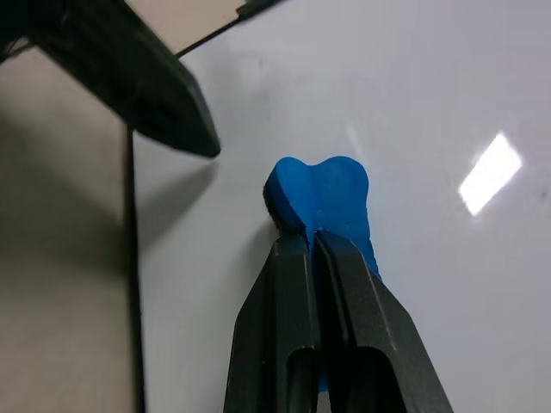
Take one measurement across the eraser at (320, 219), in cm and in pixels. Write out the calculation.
Actual size ≈ 2.8 cm
Edge pixels: (278, 225), (366, 213)
Size in the image = sqrt((366 - 278)^2 + (225 - 213)^2) = 89 px
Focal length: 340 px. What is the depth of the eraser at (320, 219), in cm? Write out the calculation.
Distance from the camera = focal length * actual size / size in the image = 340 * 2.8 / 89 = 10.7 cm
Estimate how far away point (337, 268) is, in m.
0.072
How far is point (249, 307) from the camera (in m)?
0.070
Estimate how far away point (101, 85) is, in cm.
10.6
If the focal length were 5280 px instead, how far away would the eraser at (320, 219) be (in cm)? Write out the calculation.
Distance from the camera = focal length * actual size / size in the image = 5280 * 2.8 / 89 = 166.1 cm
